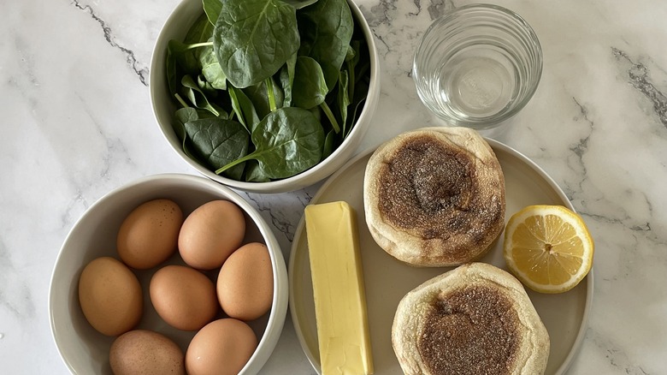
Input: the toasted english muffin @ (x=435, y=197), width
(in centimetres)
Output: 9.0 cm
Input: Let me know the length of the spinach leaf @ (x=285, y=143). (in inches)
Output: 2.8 in
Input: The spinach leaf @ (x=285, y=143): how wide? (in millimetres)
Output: 42 mm
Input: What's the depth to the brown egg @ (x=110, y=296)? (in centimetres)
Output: 67.6 cm
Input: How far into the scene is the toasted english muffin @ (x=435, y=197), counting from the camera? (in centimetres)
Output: 67.7 cm
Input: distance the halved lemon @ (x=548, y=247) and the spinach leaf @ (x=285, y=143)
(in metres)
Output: 0.180 m
